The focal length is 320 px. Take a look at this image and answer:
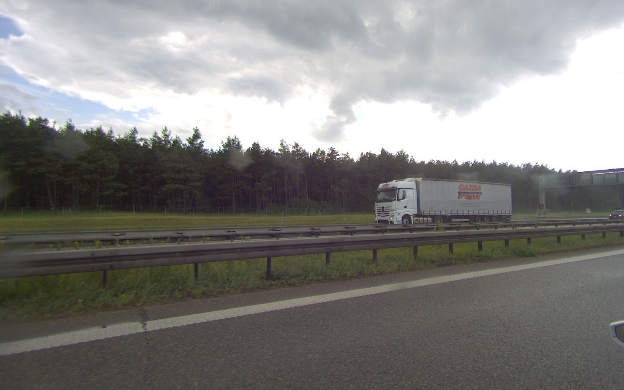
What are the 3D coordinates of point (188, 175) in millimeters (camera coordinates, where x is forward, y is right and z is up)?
(46429, -18291, 3095)

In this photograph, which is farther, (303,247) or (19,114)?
(19,114)

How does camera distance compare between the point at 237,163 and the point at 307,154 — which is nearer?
the point at 237,163

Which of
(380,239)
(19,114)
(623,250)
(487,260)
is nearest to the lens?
(380,239)

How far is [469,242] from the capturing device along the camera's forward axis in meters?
10.9

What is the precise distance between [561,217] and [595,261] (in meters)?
12.7

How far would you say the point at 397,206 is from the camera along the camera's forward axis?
26.5m

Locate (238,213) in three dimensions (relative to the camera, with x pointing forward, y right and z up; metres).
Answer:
(47.47, -11.32, -2.31)

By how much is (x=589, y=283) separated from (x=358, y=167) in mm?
57787

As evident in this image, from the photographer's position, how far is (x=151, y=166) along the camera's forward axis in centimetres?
4752

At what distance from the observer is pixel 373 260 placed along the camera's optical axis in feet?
23.2

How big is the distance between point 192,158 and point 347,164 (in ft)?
90.2

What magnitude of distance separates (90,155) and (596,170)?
8327 cm

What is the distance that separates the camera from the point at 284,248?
19.7 ft

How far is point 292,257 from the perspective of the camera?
7476mm

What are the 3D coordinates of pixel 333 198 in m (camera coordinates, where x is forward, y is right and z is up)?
(70.82, 4.25, -0.20)

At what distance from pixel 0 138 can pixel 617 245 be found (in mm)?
54397

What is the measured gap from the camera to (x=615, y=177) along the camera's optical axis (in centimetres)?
5681

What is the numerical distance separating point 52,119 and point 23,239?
6025 cm

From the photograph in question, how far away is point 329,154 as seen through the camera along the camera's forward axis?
5896cm

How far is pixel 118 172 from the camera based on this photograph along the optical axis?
52.4 m

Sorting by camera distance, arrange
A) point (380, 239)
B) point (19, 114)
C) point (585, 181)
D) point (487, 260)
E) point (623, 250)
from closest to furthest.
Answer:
point (380, 239), point (487, 260), point (623, 250), point (19, 114), point (585, 181)

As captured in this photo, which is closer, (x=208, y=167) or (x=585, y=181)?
(x=208, y=167)
